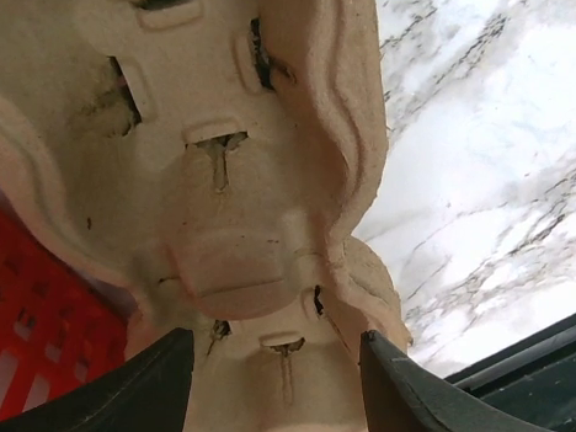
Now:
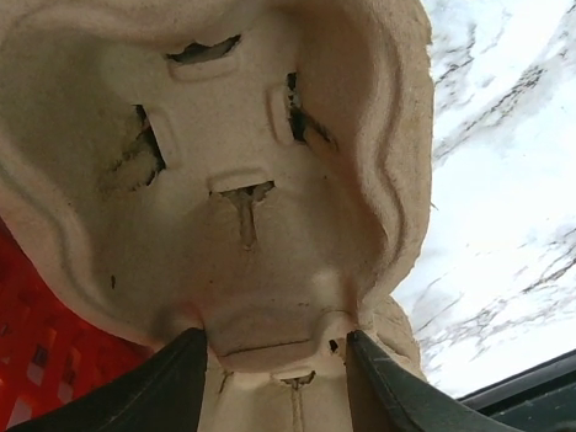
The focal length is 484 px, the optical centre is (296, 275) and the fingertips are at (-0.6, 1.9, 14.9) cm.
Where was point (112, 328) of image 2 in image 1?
[88, 267]
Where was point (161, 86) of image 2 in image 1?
[132, 36]
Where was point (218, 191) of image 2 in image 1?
[193, 142]
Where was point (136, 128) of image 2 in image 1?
[109, 79]
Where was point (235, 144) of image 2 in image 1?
[206, 94]
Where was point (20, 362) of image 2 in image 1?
[7, 317]
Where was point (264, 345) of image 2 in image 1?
[238, 285]
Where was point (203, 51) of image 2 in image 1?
out of view
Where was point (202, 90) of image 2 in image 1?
[171, 39]
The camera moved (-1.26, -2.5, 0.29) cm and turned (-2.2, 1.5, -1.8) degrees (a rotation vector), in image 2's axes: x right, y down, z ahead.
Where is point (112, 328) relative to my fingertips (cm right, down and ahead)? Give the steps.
Same point in image 1: (88, 267)
Lens distortion: small
With the camera's turn undone = (88, 267) rotated by (2.2, -1.5, 1.8) degrees = (73, 241)
Disparity in y = 241 - 328 = -87 px
Pixels from centre = 241 - 275 = -34 px
Depth = (focal length * move down - pixels from centre * move ahead) / disparity = (484 * (-2.5) - (-34) * 0.29) / (-87) = (-1210 - (-9.86)) / (-87) = -1200.14 / (-87) = 13.8 cm
Right of the camera = (x - centre x) * depth / focal length = (112 - 296) * 13.8 / 484 = -5.2 cm
Down from the camera = (y - centre y) * depth / focal length = (328 - 275) * 13.8 / 484 = 1.5 cm
Offset = (right, down, depth) - fingertips = (-5.2, 1.5, 13.8) - (-0.6, 1.9, 14.9) = (-4.6, -0.4, -1.1) cm
Would closing now pinch that exact spot? maybe
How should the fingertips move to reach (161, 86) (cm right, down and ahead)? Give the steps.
Same point in image 1: (132, 36)
Lens distortion: small
With the camera's turn undone = (132, 36) rotated by (2.2, -1.5, 1.8) degrees = (122, 5)
Disparity in y = 5 - 86 = -81 px
Pixels from centre = 5 - 275 = -270 px
Depth = (focal length * move down - pixels from centre * move ahead) / disparity = (484 * (-2.5) - (-270) * 0.29) / (-81) = (-1210 - (-78.3)) / (-81) = -1131.7 / (-81) = 14.0 cm
Right of the camera = (x - centre x) * depth / focal length = (161 - 296) * 14.0 / 484 = -3.9 cm
Down from the camera = (y - centre y) * depth / focal length = (86 - 275) * 14.0 / 484 = -5.5 cm
Offset = (right, down, depth) - fingertips = (-3.9, -5.5, 14.0) - (-0.6, 1.9, 14.9) = (-3.3, -7.4, -0.9) cm
Would closing now pinch that exact spot? no
